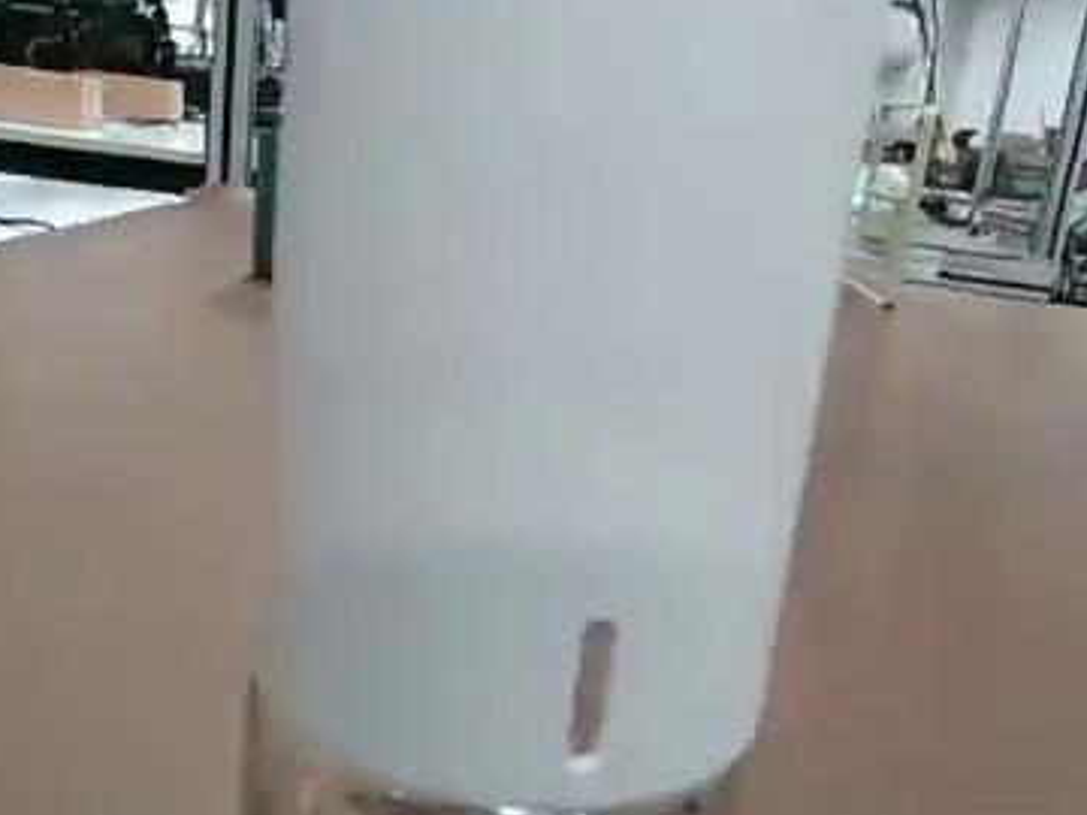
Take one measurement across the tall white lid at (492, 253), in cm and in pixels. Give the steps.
Real span ≈ 5.5 cm
Endpoints: (283, 242), (838, 273)
Span in the image = sqrt((838 - 283)^2 + (273 - 242)^2) = 556 px
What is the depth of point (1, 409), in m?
0.453
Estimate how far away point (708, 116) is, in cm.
10.2
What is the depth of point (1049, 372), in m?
0.845
